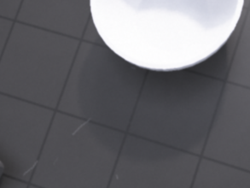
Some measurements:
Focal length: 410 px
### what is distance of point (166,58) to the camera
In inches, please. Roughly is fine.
12 in

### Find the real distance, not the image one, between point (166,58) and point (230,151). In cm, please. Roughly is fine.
8 cm

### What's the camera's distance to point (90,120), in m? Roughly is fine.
0.31 m

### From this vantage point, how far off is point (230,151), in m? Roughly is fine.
0.28 m

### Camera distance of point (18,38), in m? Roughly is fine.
0.34 m

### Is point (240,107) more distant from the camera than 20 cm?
Yes

